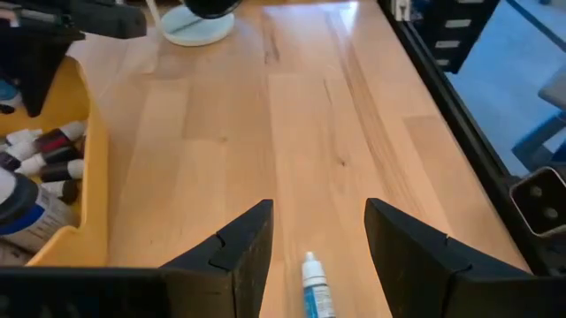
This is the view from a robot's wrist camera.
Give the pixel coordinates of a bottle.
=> (315,287)
